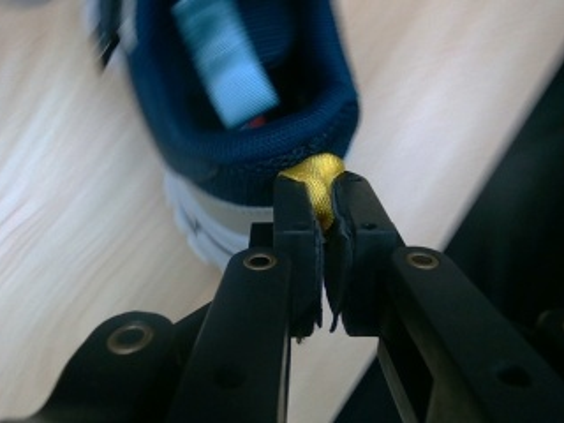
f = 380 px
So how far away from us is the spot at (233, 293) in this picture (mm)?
About 68 mm

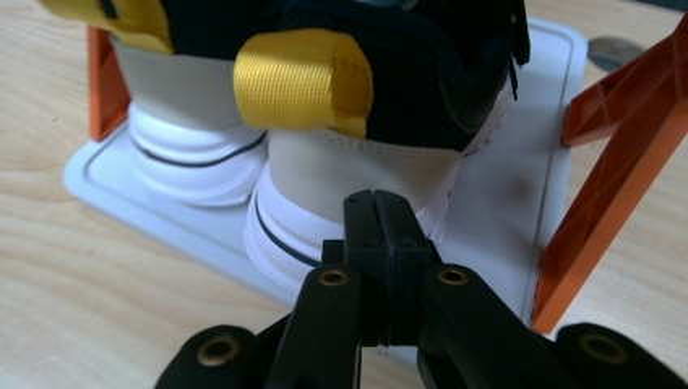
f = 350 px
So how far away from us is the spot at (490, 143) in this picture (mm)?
About 200 mm

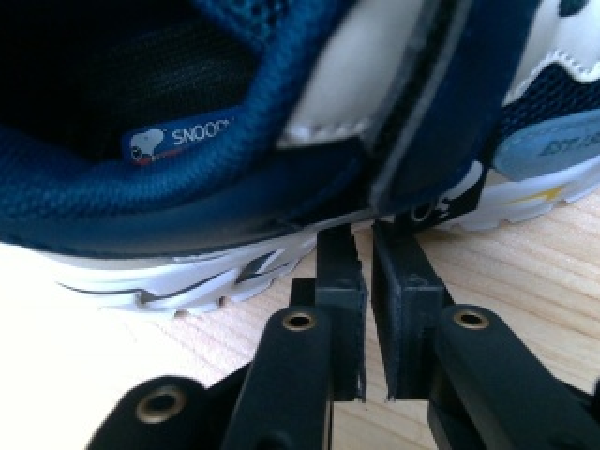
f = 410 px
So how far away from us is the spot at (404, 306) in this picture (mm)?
About 72 mm

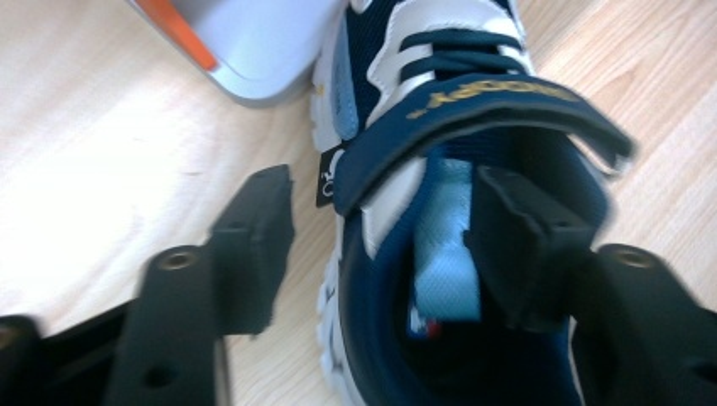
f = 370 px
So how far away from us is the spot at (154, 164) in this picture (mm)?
About 179 mm

